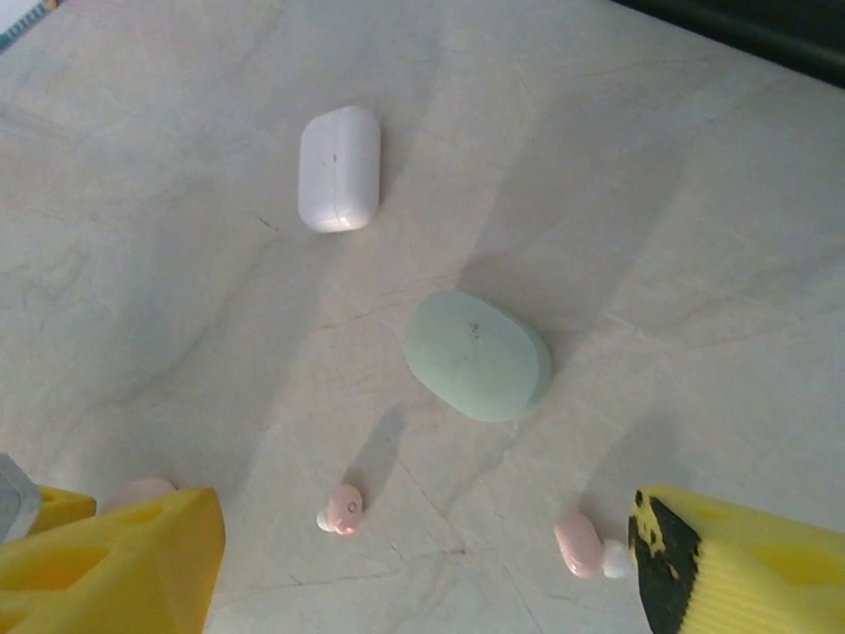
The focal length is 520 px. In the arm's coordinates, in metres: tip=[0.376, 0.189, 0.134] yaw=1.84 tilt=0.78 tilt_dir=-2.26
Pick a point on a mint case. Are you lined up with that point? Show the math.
Mint case: pixel (477, 354)
Spot straight below the gripper: (582, 452)
Offset right in the image ≈ -0.029 m
Offset up in the image ≈ 0.036 m
Image right, in the arm's axes = (cos(yaw), sin(yaw)) = (cos(1.84), sin(1.84)) = (-0.266, 0.964)
Image up, in the arm's axes = (-sin(yaw), cos(yaw)) = (-0.964, -0.266)
Move = offset right × image right + offset up × image up = -0.029 × (-0.266, 0.964) + 0.036 × (-0.964, -0.266) = (-0.027, -0.038) m
New position = tip + move = (0.376, 0.189) + (-0.027, -0.038) = (0.349, 0.151) m
Length of the move = √((-0.027)² + (-0.038)²) = 0.047 m
Lined up (within 0.02 m)? 0.047 ≥ 0.02, so no
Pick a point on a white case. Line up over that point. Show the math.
White case: pixel (339, 167)
Spot straight below the gripper: (582, 452)
Offset right in the image ≈ -0.098 m
Offset up in the image ≈ 0.128 m
Image right, in the arm's axes = (cos(yaw), sin(yaw)) = (cos(1.84), sin(1.84)) = (-0.266, 0.964)
Image up, in the arm's axes = (-sin(yaw), cos(yaw)) = (-0.964, -0.266)
Move = offset right × image right + offset up × image up = -0.098 × (-0.266, 0.964) + 0.128 × (-0.964, -0.266) = (-0.097, -0.129) m
New position = tip + move = (0.376, 0.189) + (-0.097, -0.129) = (0.279, 0.060) m
Length of the move = √((-0.097)² + (-0.129)²) = 0.161 m
Already lined up (within 0.02 m)? 0.161 ≥ 0.02, so no
